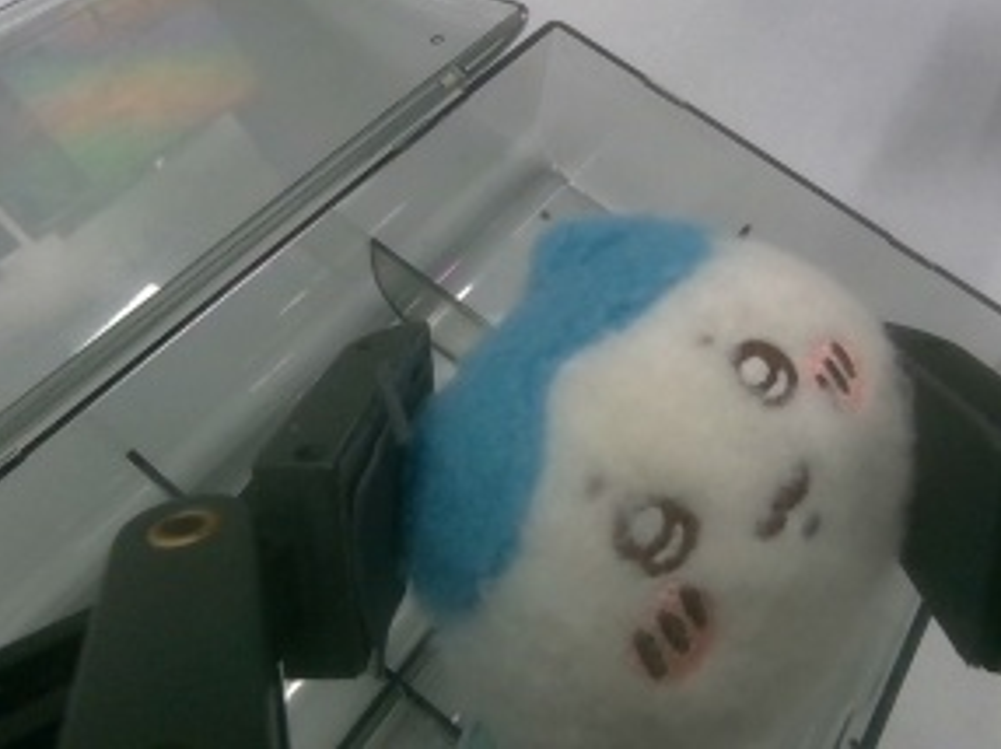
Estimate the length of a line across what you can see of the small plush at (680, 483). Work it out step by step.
Real size: about 4.8 cm
Edge pixels: (411, 483), (908, 483)
Size in the image = 908 - 411 = 497 px
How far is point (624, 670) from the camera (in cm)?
6.2
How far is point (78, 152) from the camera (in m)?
0.179
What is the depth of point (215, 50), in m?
0.202
